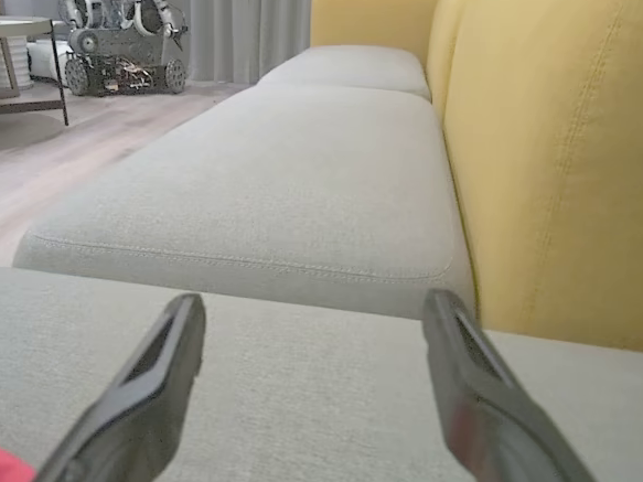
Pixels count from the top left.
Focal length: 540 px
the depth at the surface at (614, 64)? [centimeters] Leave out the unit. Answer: 43.3
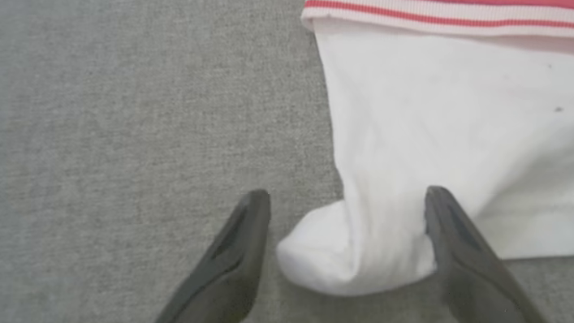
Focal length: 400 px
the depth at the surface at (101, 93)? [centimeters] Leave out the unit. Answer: 14.2
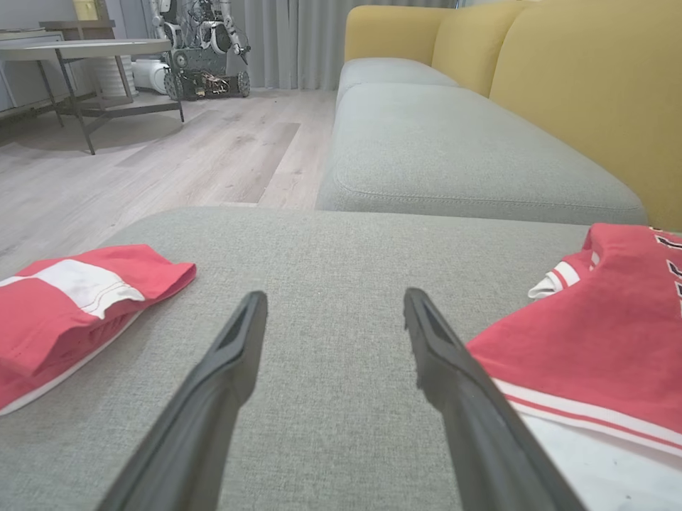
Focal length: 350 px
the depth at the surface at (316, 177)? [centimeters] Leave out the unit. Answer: 148.4
